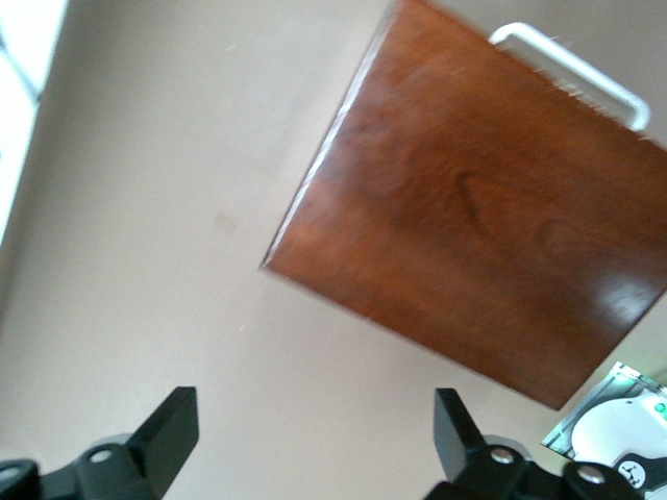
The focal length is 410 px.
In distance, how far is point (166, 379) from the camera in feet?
2.203

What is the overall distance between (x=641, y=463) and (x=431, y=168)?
0.547 metres

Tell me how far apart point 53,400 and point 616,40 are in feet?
3.265

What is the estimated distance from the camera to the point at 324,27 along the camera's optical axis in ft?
1.611

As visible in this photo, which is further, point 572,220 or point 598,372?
point 598,372

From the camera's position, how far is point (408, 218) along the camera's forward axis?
356 mm

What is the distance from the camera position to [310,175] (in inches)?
13.62

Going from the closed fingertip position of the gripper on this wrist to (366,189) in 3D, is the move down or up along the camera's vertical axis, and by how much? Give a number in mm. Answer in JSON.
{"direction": "up", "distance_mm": 119}

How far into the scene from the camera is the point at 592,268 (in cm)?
36.6

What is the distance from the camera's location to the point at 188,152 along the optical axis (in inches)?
21.53

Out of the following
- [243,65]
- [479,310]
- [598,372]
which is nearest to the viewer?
[479,310]

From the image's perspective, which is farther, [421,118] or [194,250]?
[194,250]

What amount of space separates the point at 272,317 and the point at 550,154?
44.3 centimetres

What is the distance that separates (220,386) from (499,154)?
563mm

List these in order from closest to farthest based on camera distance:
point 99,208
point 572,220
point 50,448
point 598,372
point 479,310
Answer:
point 572,220 → point 479,310 → point 99,208 → point 598,372 → point 50,448

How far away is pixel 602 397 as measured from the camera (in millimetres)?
654

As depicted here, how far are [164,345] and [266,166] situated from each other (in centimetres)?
33.9

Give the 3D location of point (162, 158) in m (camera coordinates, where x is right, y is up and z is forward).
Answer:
(-0.239, 0.131, 0.550)

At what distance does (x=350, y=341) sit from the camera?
2.092ft

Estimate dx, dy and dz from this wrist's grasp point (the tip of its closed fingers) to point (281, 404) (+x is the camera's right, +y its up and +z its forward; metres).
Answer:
(-0.083, -0.192, 0.518)

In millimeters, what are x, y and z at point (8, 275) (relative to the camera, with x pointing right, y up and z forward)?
(-504, -32, 616)

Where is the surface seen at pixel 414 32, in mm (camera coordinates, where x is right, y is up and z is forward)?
(59, 169, 305)

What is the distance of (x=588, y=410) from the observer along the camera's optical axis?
2.172 ft

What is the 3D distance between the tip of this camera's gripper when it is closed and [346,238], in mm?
214

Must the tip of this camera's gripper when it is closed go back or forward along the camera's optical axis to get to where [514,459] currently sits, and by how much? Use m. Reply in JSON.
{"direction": "back", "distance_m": 0.062}

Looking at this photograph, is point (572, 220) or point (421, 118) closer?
point (421, 118)

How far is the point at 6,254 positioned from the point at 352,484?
689mm
